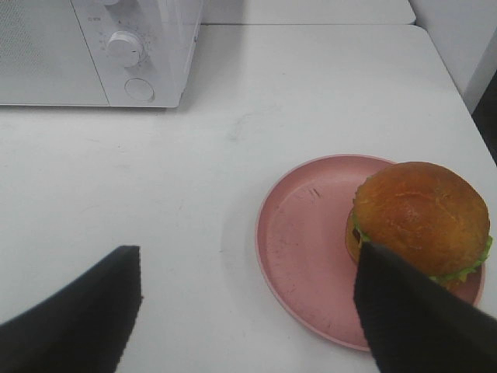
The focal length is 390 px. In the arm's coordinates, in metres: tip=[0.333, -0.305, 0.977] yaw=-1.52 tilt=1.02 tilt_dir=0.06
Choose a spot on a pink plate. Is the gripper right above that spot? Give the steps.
Pink plate: at (302, 248)
Spot straight below the gripper: below the image
Gap right in the image ≈ 0.056 m
Gap up in the image ≈ 0.127 m
Image right, in the arm's axes = (cos(yaw), sin(yaw)) = (cos(-1.52), sin(-1.52)) = (0.051, -0.999)
Image up, in the arm's axes = (-sin(yaw), cos(yaw)) = (0.999, 0.051)
Move = gap right · image right + gap up · image up = 0.056 · (0.051, -0.999) + 0.127 · (0.999, 0.051) = (0.130, -0.049) m
Goal = tip + move = (0.333, -0.305) + (0.130, -0.049) = (0.463, -0.354) m
Distance to move = √(0.130² + (-0.049)²) = 0.139 m
Lined up (within 0.02 m)? 0.139 ≥ 0.02, so no
